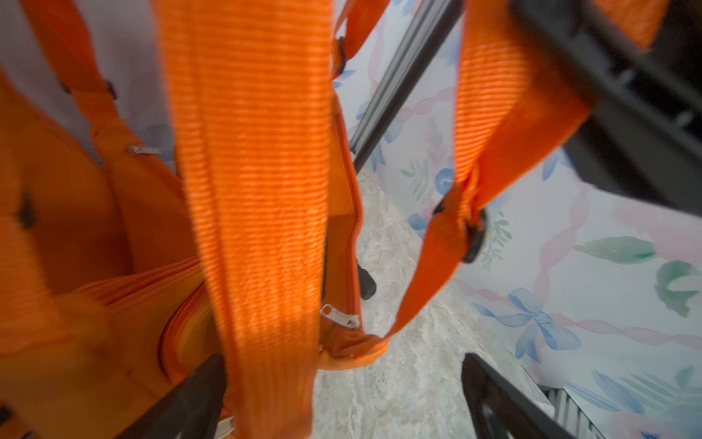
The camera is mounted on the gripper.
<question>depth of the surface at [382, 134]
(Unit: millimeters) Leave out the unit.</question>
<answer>328</answer>
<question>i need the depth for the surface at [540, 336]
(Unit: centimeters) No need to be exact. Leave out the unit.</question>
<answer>54</answer>
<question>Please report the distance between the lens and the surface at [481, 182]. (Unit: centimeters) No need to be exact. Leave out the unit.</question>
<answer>8</answer>
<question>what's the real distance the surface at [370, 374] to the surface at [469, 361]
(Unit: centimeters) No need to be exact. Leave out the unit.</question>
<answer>34</answer>
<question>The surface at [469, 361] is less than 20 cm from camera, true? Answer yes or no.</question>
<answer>Yes</answer>
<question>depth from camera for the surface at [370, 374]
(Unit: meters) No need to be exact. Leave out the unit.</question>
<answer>0.38</answer>
